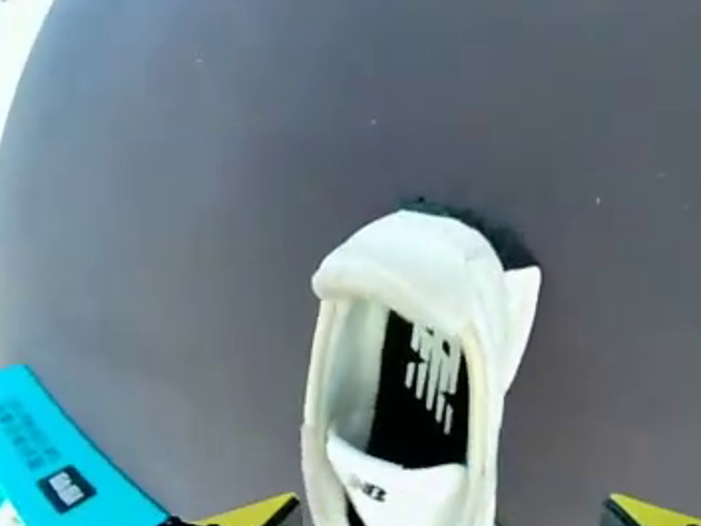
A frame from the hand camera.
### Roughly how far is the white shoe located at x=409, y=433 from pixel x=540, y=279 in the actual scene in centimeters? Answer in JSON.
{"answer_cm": 10.6}

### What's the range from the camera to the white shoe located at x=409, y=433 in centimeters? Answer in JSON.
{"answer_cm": 19.7}

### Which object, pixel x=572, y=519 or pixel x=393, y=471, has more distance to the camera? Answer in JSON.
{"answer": "pixel x=572, y=519"}

